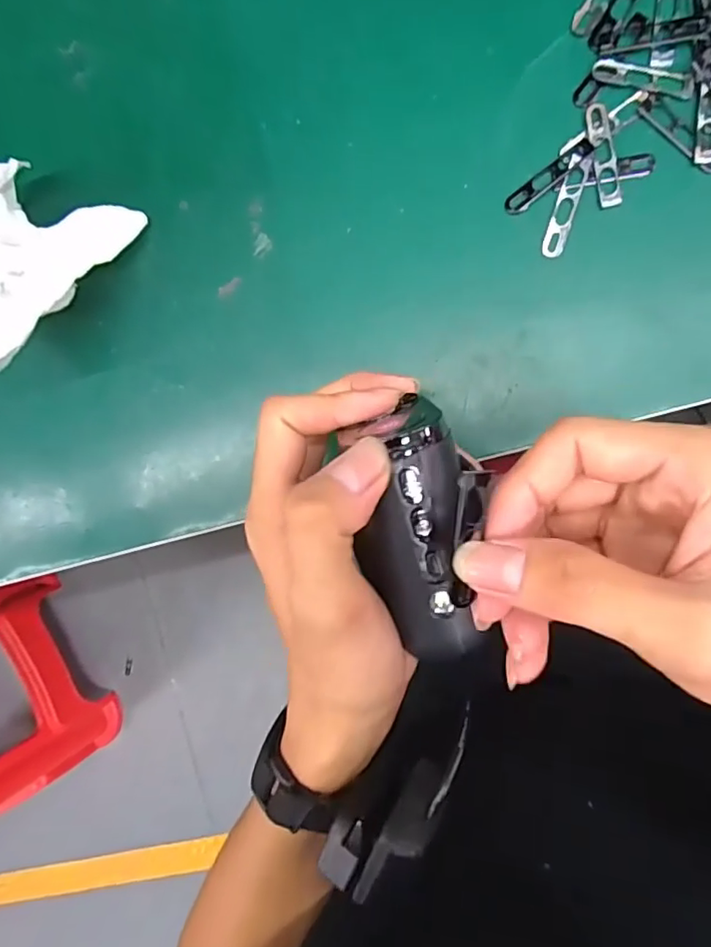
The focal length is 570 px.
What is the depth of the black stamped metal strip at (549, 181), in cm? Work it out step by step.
Opposite edges: (507, 213), (590, 144)
Actual size ≈ 4.8 cm
Apparent size = √((590 - 507)² + (213 - 144)²) = 108 px
Depth = focal length × actual size / apparent size = 570 × 4.8 / 108 = 25.3 cm
